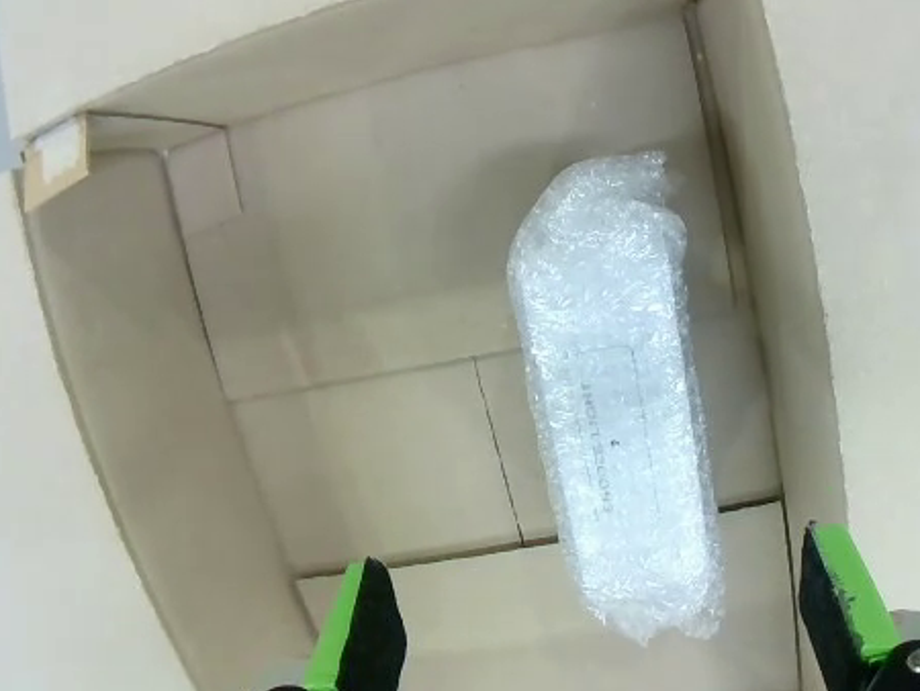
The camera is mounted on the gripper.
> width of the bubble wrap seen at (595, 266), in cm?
5.5 cm
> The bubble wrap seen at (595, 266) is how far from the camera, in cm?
22.4 cm
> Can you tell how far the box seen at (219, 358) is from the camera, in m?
0.329 m
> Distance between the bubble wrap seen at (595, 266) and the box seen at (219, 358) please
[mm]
206 mm
